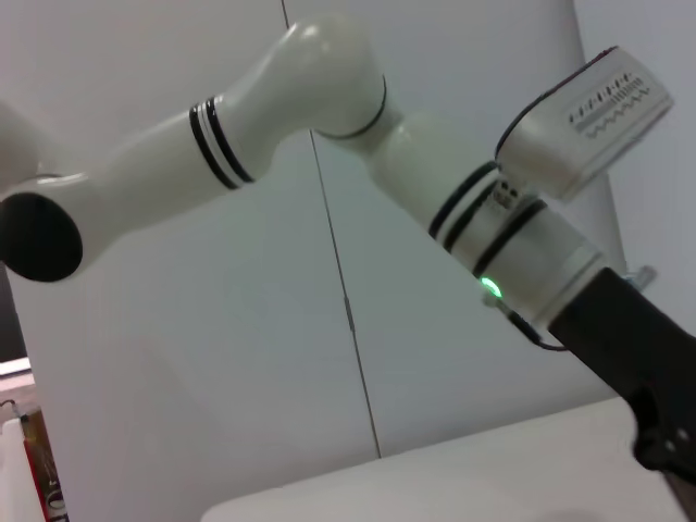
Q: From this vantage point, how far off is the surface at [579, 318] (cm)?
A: Maybe 38.1 centimetres.
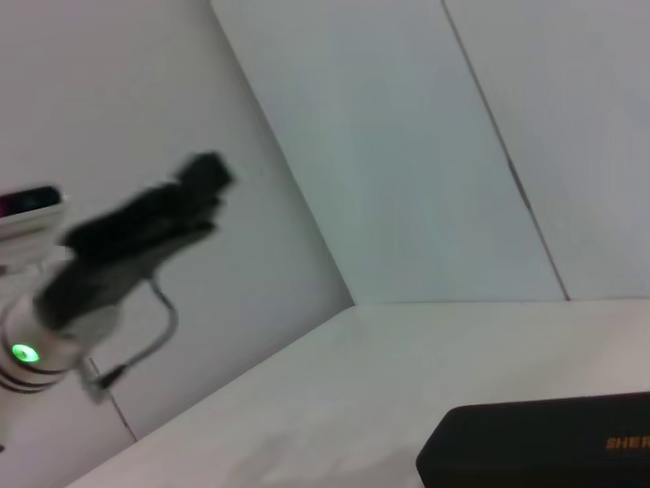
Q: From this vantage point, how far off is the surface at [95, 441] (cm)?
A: Maybe 78.1 centimetres.
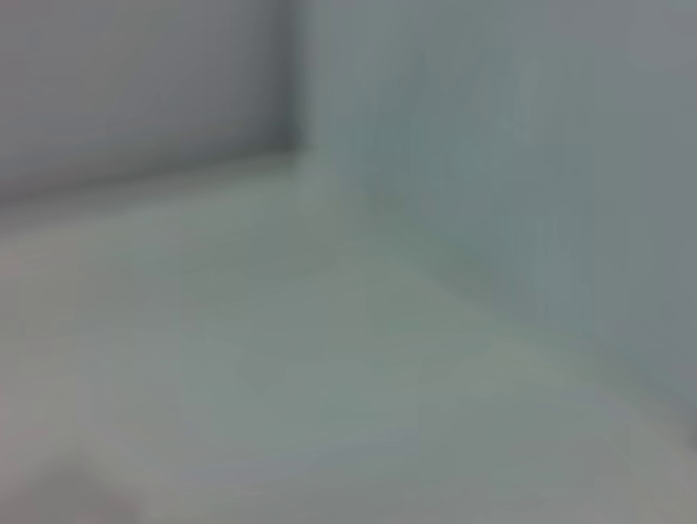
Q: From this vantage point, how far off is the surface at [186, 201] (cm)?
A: Maybe 63.5 centimetres.
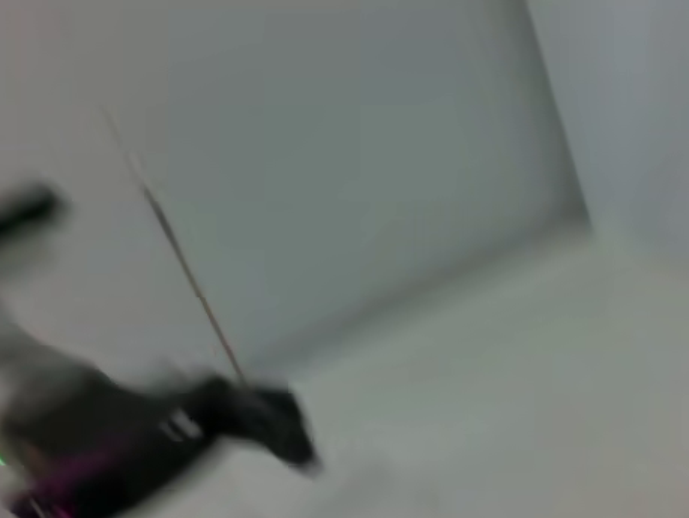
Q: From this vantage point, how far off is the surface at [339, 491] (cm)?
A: Maybe 64.0 centimetres.
